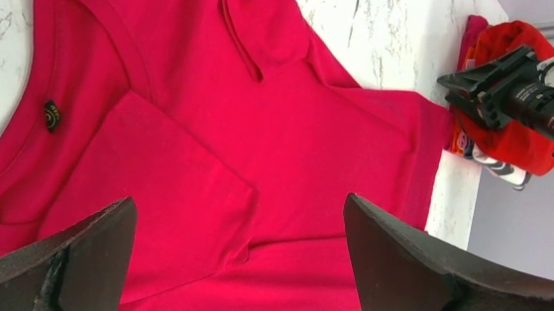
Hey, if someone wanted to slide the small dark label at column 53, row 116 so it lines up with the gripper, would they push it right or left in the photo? right
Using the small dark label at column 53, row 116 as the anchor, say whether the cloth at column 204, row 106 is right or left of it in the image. right
